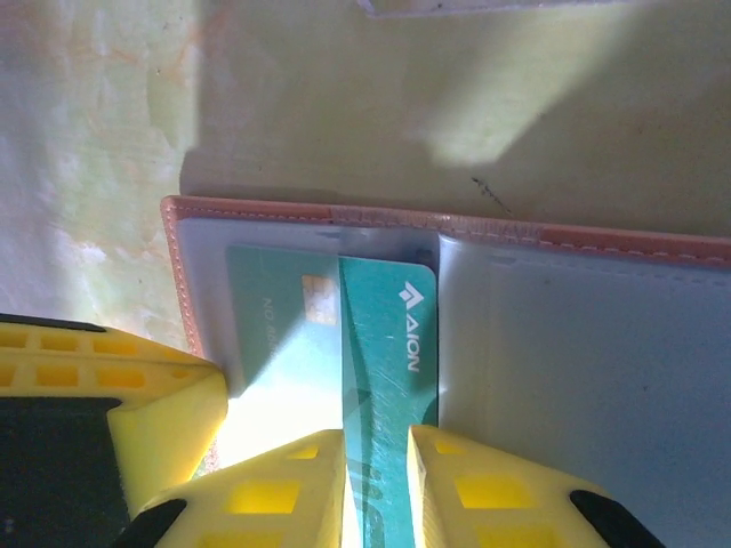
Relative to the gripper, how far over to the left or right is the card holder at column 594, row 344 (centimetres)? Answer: Measured sideways from the fingers, the position of the card holder at column 594, row 344 is 4 cm right.
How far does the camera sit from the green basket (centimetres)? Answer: I can't answer that: there isn't a green basket in the photo.
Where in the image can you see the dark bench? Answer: I can't spot any dark bench.
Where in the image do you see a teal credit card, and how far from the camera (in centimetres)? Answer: column 388, row 365, 9 cm
